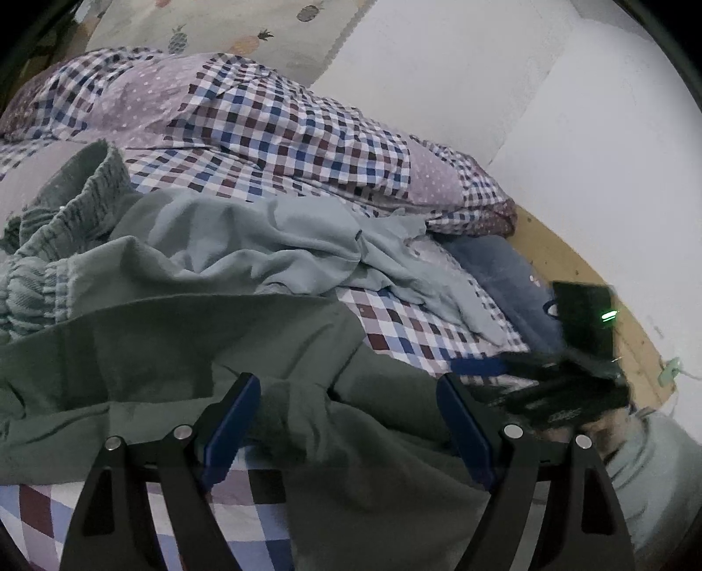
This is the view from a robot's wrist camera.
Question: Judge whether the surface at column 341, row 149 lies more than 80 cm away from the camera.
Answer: No

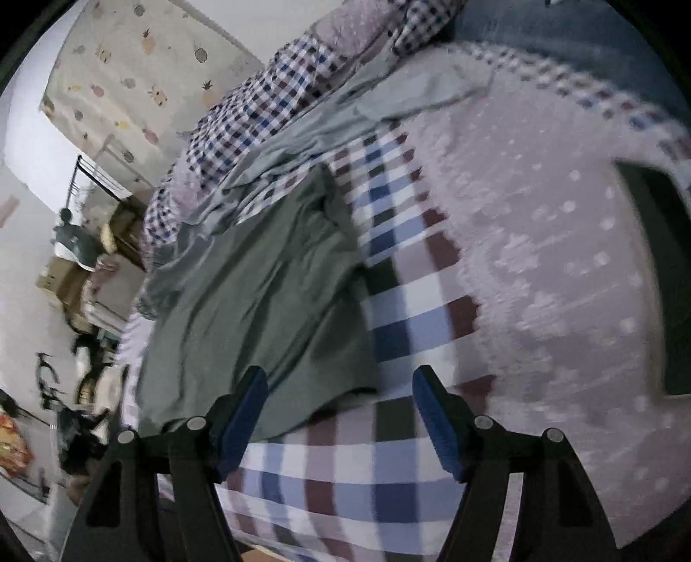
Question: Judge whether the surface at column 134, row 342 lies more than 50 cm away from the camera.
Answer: Yes

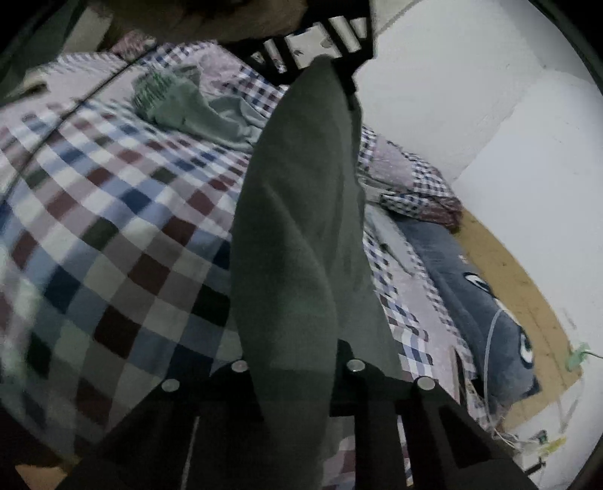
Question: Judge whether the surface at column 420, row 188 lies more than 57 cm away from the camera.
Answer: Yes

